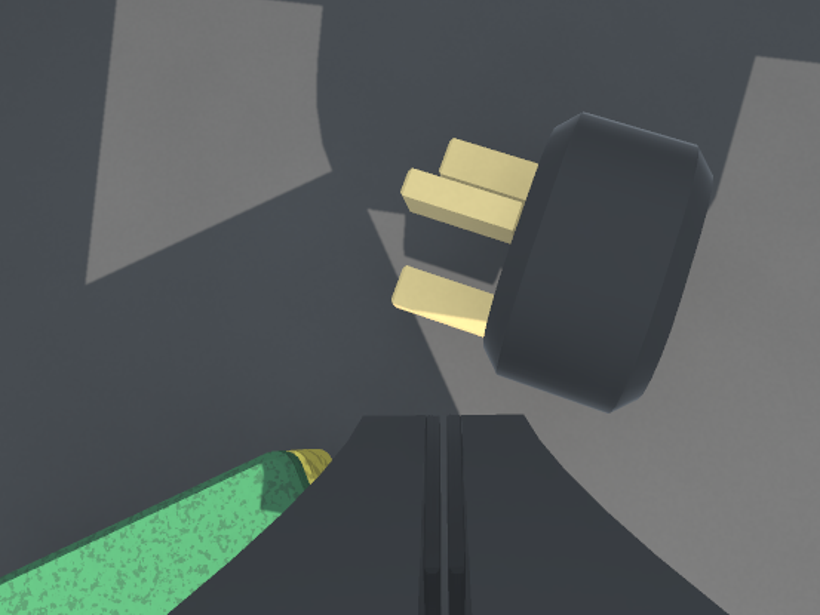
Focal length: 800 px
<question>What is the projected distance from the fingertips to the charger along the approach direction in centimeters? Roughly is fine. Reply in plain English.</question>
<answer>It's 2 cm.</answer>
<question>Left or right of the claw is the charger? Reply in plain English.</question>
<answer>I'm going with right.</answer>
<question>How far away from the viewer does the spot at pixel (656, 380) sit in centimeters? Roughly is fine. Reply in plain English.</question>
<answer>The spot at pixel (656, 380) sits about 13 cm away.</answer>
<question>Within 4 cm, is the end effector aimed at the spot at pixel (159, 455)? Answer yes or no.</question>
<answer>no</answer>
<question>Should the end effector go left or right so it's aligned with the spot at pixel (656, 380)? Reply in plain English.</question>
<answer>I'd say right.</answer>
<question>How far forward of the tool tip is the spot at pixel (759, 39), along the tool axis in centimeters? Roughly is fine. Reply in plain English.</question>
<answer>The spot at pixel (759, 39) is 7 cm ahead.</answer>
